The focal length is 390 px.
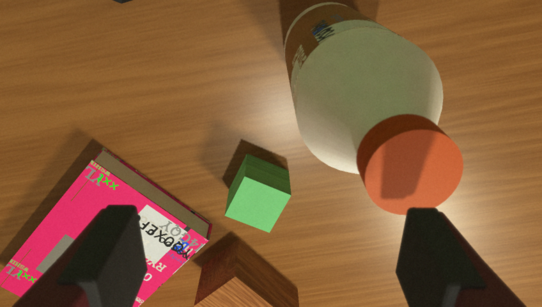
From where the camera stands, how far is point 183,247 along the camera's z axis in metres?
0.347

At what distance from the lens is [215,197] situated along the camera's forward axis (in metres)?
0.352

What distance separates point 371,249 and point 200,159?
18.5 cm

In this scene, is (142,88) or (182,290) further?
(182,290)

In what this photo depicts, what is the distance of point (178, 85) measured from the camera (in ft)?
1.007

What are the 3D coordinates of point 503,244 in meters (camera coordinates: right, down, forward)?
(0.224, 0.087, 0.379)

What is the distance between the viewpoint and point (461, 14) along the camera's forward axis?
0.937ft

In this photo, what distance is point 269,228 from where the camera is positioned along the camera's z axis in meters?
0.319

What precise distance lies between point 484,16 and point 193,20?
0.693 ft

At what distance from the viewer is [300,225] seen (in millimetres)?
367

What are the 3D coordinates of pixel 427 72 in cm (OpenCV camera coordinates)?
(6.2, -3.2, 15.6)

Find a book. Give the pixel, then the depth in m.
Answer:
[91, 194], 0.321 m

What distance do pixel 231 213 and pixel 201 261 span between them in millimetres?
100

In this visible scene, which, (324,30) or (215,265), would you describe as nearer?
(324,30)

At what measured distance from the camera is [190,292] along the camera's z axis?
15.84 inches

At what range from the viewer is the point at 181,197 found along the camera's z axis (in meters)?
0.352

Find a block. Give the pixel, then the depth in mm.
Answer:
(258, 193), 305 mm

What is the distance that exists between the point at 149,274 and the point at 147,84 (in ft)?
0.568

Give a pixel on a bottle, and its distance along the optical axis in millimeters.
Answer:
(368, 103), 139 millimeters

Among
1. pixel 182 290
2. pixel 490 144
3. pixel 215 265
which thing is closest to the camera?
pixel 490 144
